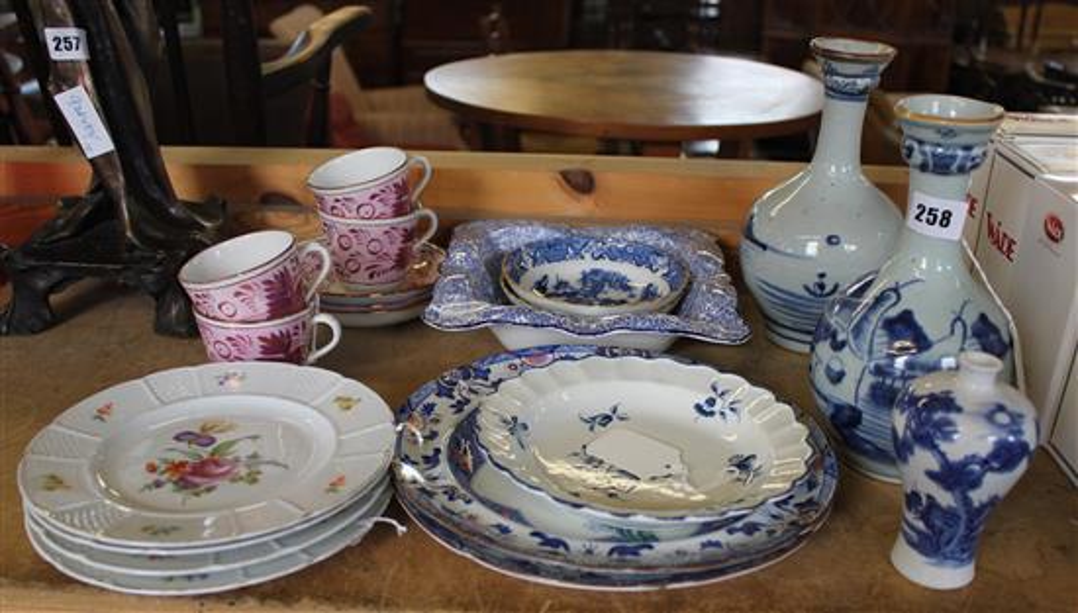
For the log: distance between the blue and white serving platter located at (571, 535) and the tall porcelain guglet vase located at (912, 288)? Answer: 27.6 cm
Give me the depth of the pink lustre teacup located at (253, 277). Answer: 114.9 cm
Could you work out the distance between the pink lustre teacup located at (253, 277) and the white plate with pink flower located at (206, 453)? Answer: 13.9 cm
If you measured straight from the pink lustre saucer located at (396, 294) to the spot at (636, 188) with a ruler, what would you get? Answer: 26.4 cm
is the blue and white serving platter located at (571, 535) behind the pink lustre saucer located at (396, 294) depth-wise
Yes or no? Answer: No
